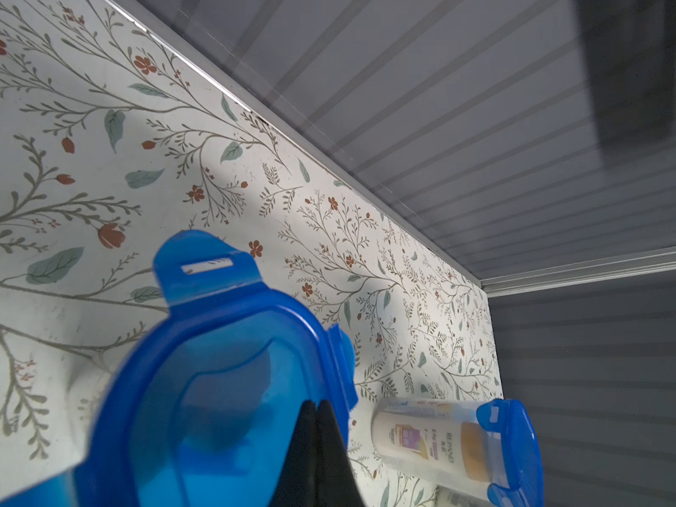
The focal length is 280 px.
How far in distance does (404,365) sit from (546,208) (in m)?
0.365

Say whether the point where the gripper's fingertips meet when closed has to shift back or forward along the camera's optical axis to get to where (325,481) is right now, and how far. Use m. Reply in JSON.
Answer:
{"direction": "back", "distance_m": 0.031}

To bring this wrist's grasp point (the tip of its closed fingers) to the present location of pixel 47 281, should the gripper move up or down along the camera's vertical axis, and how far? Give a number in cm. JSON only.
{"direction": "up", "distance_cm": 3.5}

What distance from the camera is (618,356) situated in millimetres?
658

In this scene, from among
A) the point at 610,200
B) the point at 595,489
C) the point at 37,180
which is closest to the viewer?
the point at 37,180

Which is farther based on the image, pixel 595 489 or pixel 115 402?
pixel 595 489

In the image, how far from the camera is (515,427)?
26.4 centimetres

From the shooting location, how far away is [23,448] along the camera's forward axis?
132 millimetres

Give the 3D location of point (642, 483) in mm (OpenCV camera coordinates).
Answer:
(563, 401, 584)

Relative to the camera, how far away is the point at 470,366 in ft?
1.975

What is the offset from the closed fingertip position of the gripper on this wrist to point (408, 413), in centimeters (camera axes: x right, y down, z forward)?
(8.4, 11.2, 22.2)

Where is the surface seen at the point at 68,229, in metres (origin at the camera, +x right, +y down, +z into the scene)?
(-0.172, -0.014, 0.165)

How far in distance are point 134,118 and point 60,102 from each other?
0.045 metres

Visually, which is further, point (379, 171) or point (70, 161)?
point (379, 171)

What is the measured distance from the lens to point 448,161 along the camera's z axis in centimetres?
43.4

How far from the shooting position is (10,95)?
6.19 inches

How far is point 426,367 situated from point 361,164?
12.53 inches

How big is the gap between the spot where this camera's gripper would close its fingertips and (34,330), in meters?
0.170

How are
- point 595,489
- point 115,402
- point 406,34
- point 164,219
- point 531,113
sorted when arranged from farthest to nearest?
1. point 595,489
2. point 531,113
3. point 406,34
4. point 164,219
5. point 115,402

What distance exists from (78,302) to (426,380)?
1.477 ft

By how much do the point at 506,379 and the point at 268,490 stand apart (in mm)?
836

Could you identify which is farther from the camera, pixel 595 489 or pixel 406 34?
pixel 595 489

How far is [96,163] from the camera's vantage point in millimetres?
184

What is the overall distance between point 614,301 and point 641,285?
5.4cm

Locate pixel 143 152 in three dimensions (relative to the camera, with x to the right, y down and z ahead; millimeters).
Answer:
(-154, -75, 210)

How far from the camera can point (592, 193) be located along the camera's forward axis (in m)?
0.493

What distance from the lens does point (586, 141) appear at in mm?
400
